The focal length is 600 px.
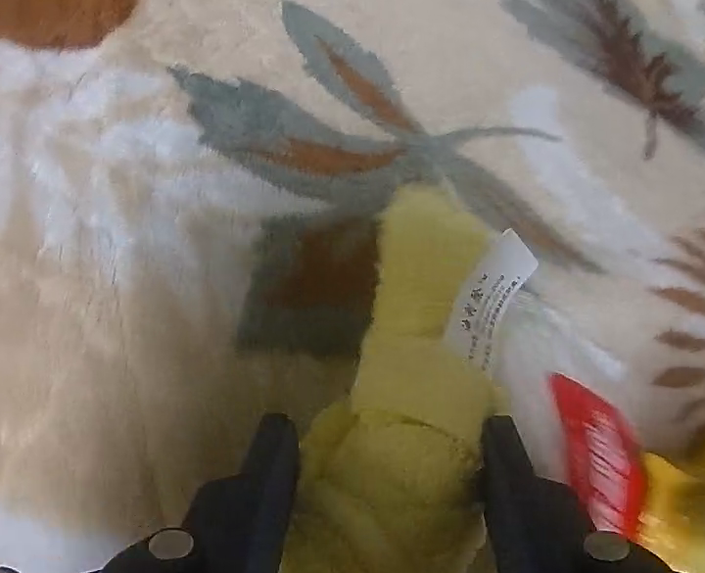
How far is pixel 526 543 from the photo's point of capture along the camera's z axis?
0.08 m

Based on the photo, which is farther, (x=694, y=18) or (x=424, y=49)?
(x=694, y=18)

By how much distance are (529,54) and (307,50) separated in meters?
0.11

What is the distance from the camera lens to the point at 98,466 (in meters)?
0.14

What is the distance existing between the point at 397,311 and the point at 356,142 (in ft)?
0.25

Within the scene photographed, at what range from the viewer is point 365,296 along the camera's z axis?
180 millimetres

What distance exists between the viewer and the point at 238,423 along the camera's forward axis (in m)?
0.15

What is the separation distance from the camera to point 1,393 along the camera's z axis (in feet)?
0.45

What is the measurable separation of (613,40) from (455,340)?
0.777ft

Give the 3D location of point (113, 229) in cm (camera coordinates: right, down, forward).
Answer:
(-6.9, -1.6, 16.4)

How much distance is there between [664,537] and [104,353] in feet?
0.53

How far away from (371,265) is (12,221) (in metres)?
0.11

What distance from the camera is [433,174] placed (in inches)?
8.33

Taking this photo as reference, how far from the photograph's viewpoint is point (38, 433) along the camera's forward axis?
0.14 metres

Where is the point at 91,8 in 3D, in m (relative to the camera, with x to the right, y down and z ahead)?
(-0.097, -0.102, 0.192)

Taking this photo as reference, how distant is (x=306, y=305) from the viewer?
0.571ft

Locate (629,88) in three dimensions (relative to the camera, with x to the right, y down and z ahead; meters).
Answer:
(0.141, -0.103, 0.278)

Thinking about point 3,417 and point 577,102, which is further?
point 577,102

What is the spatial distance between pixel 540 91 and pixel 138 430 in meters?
0.21

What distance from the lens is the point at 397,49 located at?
0.23 metres

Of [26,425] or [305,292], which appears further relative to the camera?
[305,292]

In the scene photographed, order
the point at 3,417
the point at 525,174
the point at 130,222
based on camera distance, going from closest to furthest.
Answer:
the point at 3,417, the point at 130,222, the point at 525,174

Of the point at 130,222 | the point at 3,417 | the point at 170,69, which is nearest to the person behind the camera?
the point at 3,417
